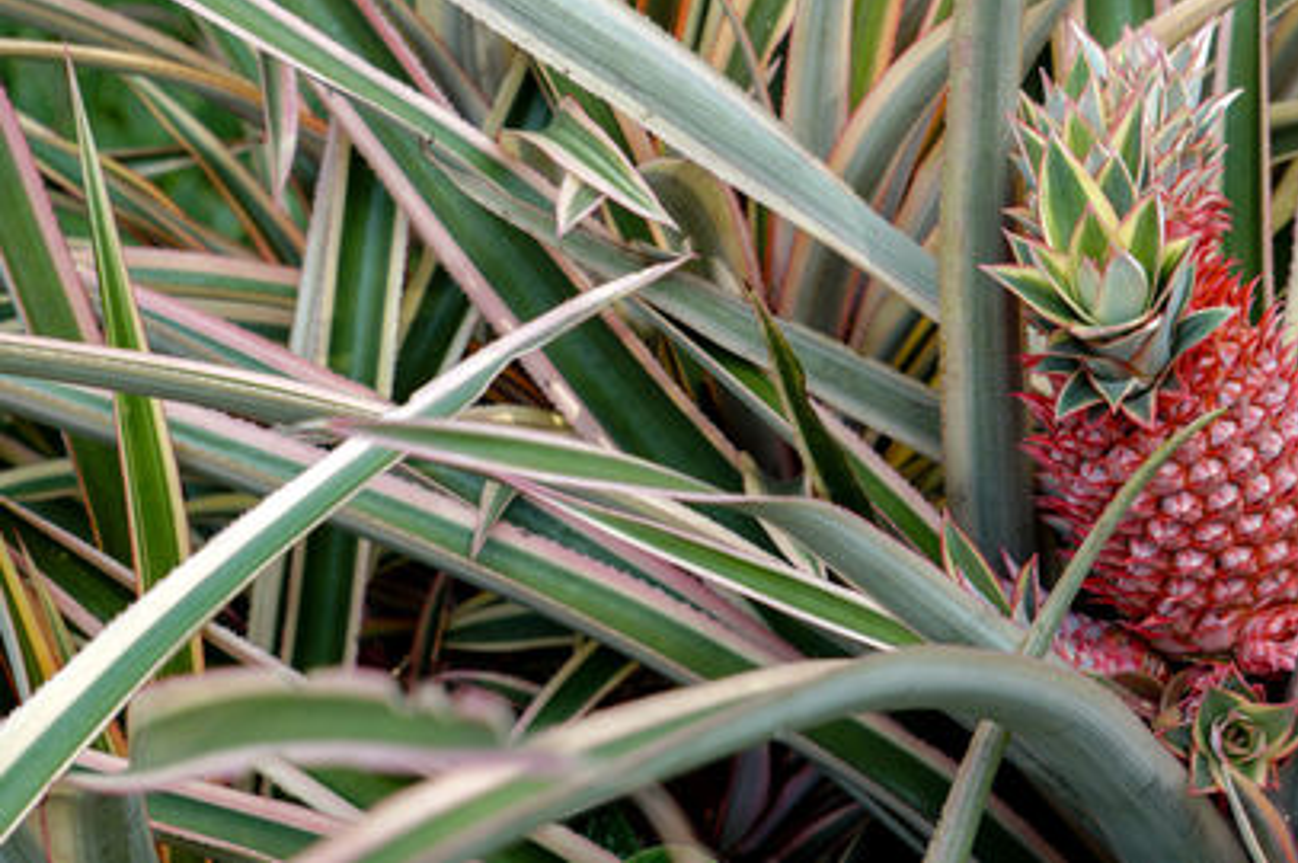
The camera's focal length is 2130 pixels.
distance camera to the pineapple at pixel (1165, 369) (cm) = 67.4
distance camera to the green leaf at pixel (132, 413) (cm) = 76.8
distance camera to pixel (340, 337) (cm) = 90.2
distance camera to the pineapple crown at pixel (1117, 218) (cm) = 65.2
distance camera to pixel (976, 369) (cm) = 71.2
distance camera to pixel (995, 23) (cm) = 66.2
